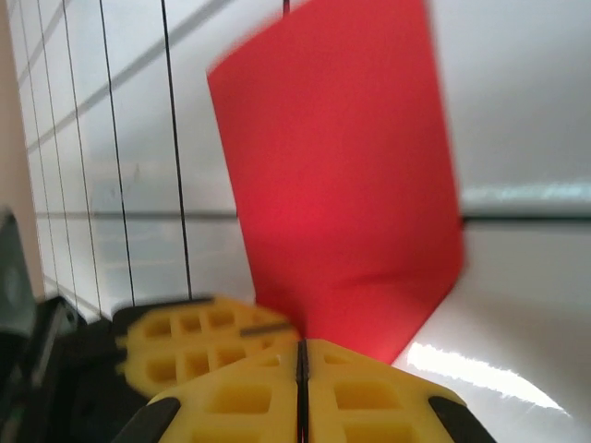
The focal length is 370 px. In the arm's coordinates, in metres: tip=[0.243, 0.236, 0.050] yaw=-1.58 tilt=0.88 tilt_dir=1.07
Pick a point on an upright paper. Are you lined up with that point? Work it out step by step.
Upright paper: pixel (342, 174)
Where the gripper would land if lowered straight down: (388, 321)
Error right in the picture ~ -0.017 m
Error up in the picture ~ 0.049 m
Picture right, in the arm's axes = (cos(yaw), sin(yaw)) = (cos(-1.58), sin(-1.58)) = (-0.009, -1.000)
Picture up, in the arm's axes = (-sin(yaw), cos(yaw)) = (1.000, -0.009)
Move = error right * picture right + error up * picture up = -0.017 * (-0.009, -1.000) + 0.049 * (1.000, -0.009) = (0.049, 0.017) m
Target = tip + move = (0.243, 0.236) + (0.049, 0.017) = (0.292, 0.253) m
Distance to move = sqrt(0.049**2 + 0.017**2) = 0.052 m
Lined up (within 0.02 m)? 0.052 >= 0.02, so no
